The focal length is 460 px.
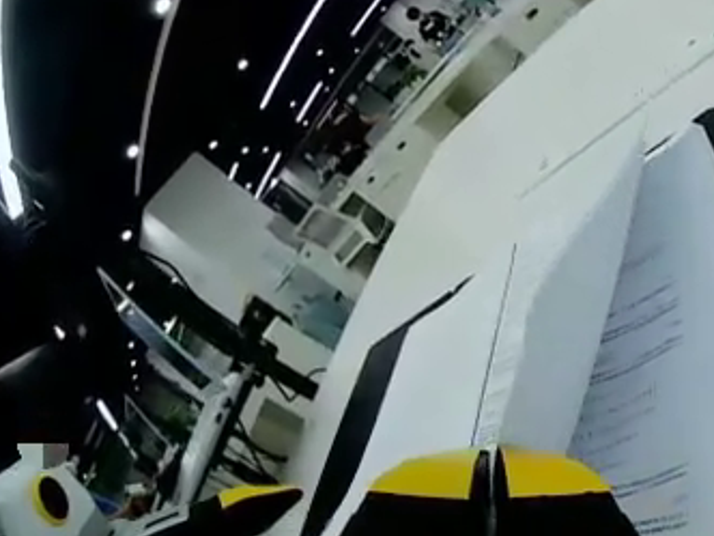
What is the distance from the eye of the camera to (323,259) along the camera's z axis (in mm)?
3716

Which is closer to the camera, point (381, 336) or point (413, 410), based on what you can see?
point (413, 410)

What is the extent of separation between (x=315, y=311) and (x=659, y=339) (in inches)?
159.74

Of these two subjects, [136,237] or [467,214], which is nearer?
[467,214]

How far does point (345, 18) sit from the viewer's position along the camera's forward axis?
5.322 meters

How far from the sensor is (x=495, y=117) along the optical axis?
79.2 centimetres

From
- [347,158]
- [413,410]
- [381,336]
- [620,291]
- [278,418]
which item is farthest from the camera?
[347,158]

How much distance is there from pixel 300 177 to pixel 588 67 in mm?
5174

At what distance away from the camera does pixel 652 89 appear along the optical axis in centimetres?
32.0

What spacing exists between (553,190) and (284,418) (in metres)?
1.875

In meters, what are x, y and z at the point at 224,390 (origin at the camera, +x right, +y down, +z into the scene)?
(-0.191, 0.167, 0.602)

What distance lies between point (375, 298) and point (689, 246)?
578 mm

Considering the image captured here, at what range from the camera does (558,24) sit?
6.001ft

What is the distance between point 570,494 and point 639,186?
244 millimetres

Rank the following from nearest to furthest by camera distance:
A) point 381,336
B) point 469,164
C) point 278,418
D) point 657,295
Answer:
point 657,295
point 381,336
point 469,164
point 278,418

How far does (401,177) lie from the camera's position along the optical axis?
282.3 cm

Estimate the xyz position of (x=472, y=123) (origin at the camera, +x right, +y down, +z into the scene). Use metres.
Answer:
(0.243, -0.318, 0.941)

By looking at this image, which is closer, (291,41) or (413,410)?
(413,410)

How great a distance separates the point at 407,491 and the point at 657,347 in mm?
152

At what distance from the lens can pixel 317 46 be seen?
540.9 cm

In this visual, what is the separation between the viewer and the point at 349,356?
0.680 m

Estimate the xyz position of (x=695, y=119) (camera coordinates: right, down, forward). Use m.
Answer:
(0.227, -0.105, 0.236)

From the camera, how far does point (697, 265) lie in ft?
0.558
